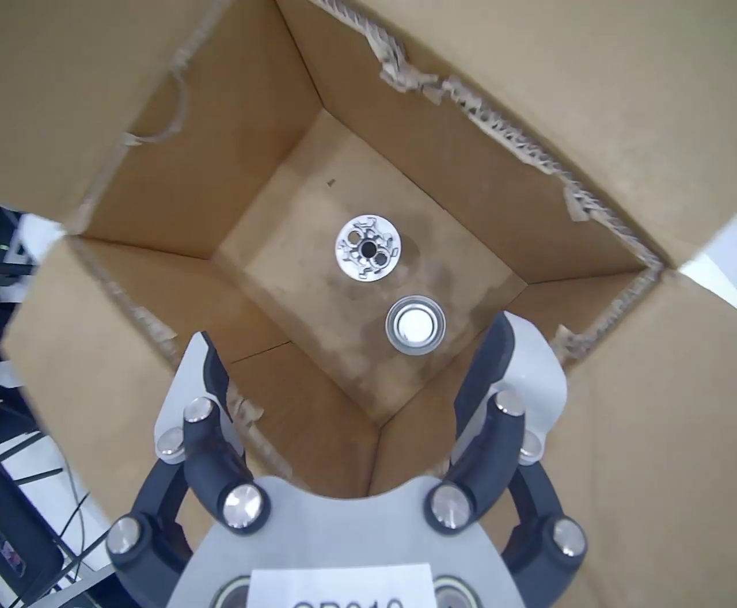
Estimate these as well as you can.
1. Suppose the round metal hub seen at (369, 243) gets packed so it sits right over the lid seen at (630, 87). In the photo, does the round metal hub move left or right?
Right
2. Using clock directions with 12 straight ahead, is the lid nearer 3 o'clock or 9 o'clock for someone behind the camera facing the same way?
3 o'clock
3. With focus locked on the round metal hub, does the lid sit behind the focus or in front of the focus?
In front of the focus
